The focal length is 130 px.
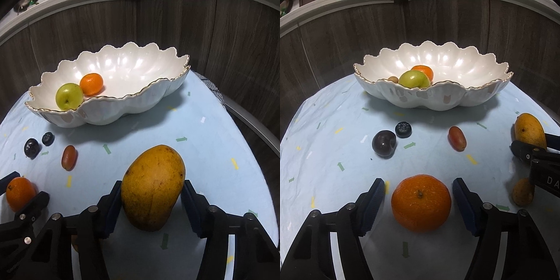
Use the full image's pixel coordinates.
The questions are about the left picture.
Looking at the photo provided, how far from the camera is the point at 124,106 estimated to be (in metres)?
0.128

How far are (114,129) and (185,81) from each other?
0.586 ft

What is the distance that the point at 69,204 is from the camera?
11.4cm

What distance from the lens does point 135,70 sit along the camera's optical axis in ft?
0.903

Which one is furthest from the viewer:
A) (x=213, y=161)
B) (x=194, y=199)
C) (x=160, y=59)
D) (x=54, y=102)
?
(x=160, y=59)

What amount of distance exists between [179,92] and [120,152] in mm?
155

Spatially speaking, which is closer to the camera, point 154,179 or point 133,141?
point 154,179

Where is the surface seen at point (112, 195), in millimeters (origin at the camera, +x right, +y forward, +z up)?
(-21, 92, -41)

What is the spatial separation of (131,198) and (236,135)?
0.514ft

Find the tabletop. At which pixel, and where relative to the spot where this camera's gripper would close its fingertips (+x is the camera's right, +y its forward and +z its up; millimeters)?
(215,163), offset (70, 3, 18)

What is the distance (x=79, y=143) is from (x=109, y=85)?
145 mm

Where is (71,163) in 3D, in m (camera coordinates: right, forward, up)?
(-0.082, 0.139, -0.026)

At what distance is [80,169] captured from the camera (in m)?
0.140

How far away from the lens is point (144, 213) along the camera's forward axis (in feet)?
0.278

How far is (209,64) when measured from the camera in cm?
29.6

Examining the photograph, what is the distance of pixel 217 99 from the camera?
197mm

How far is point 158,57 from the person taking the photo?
245 mm

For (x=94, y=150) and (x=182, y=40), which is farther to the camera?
(x=182, y=40)

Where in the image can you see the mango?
[153,189]
